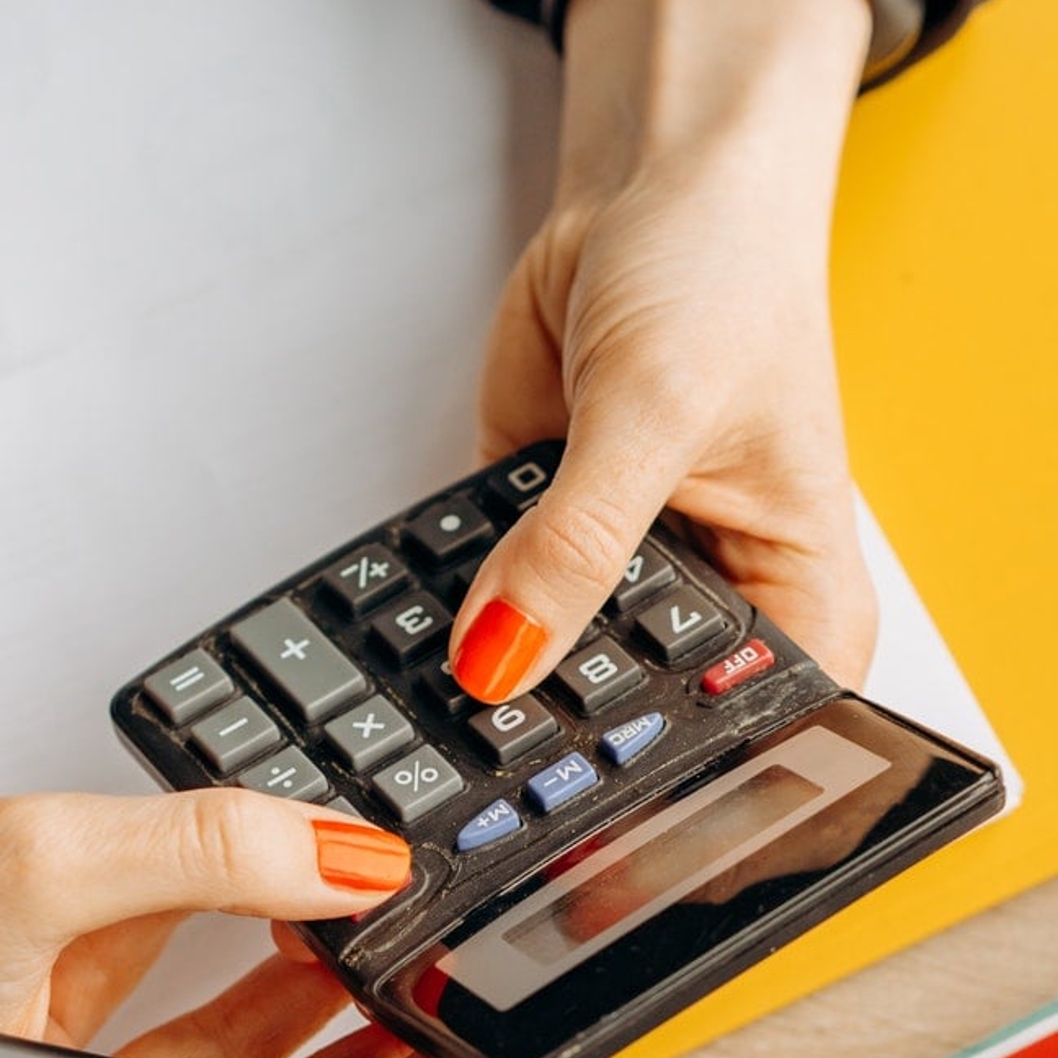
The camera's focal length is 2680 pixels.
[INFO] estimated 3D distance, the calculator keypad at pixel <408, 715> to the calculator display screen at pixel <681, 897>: 0.059 meters.
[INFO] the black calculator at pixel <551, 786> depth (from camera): 0.409 meters.
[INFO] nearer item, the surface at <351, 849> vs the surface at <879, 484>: The surface at <351, 849>.
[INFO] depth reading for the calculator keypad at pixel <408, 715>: 0.422 meters.
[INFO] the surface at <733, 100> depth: 0.495 meters.
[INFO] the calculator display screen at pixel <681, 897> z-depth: 0.387 meters.
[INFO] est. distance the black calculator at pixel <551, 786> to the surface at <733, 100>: 0.157 meters.
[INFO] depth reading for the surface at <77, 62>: 0.534 meters.
